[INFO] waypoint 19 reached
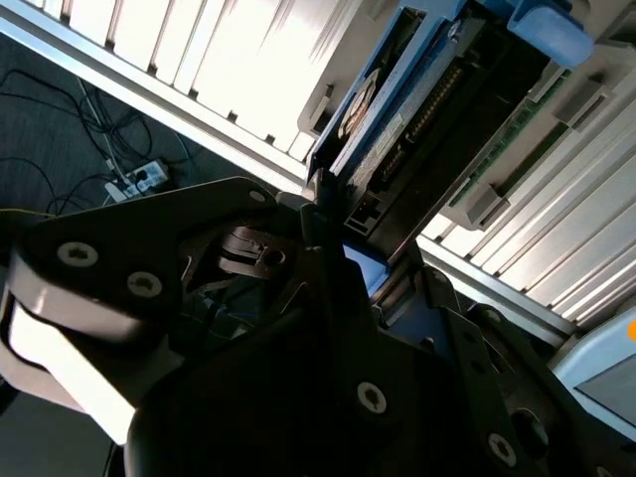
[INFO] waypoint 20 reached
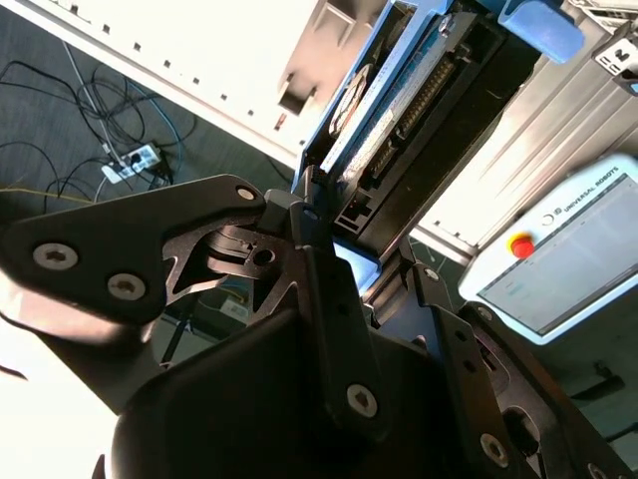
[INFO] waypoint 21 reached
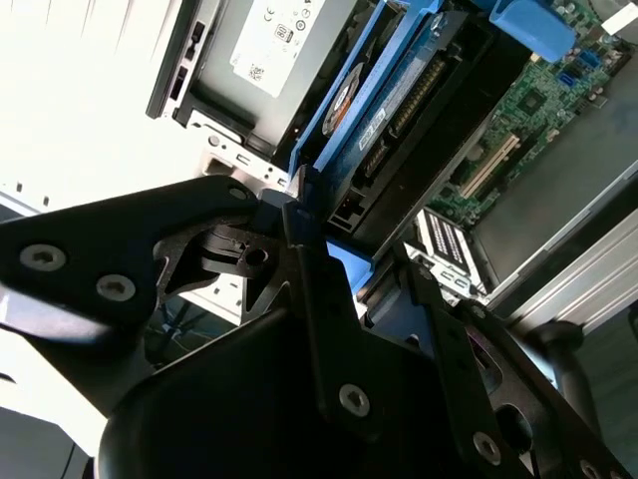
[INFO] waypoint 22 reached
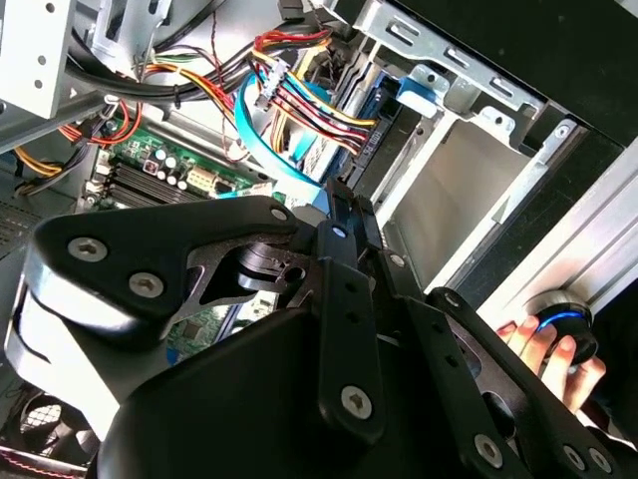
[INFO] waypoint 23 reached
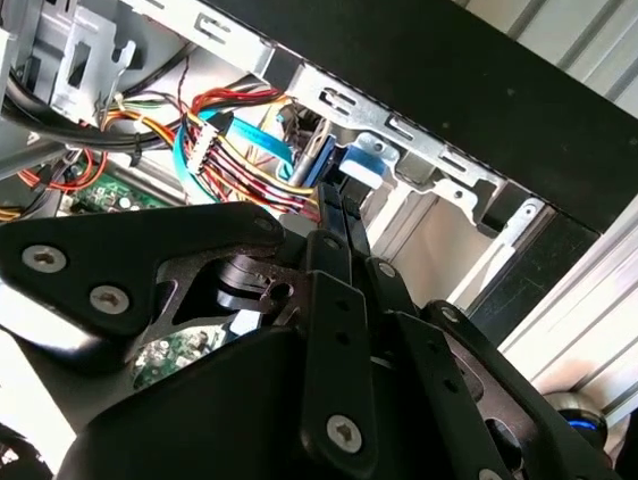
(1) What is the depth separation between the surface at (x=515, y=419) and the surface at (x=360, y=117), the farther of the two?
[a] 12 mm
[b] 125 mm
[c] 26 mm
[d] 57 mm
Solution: [d]
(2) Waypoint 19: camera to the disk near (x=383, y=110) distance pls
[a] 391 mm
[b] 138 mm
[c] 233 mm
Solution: [b]
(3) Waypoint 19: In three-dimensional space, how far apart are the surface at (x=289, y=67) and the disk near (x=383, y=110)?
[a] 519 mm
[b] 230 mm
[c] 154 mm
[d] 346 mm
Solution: [b]
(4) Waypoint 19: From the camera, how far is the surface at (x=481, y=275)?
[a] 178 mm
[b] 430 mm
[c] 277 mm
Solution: [b]
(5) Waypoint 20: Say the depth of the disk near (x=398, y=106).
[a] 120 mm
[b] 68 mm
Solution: [a]
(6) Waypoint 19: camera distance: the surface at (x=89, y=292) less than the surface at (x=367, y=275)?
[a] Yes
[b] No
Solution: [a]
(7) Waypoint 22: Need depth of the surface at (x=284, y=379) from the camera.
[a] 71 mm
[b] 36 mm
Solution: [a]
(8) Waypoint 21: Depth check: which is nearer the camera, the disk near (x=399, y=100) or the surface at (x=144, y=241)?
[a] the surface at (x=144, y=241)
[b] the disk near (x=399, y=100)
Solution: [a]
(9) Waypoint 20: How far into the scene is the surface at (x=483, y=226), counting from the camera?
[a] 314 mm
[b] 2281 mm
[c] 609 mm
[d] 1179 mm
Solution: [c]
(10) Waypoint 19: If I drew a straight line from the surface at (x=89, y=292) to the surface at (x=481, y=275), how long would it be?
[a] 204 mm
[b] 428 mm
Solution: [b]
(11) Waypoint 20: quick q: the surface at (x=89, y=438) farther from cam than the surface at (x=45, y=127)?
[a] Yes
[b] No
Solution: [b]
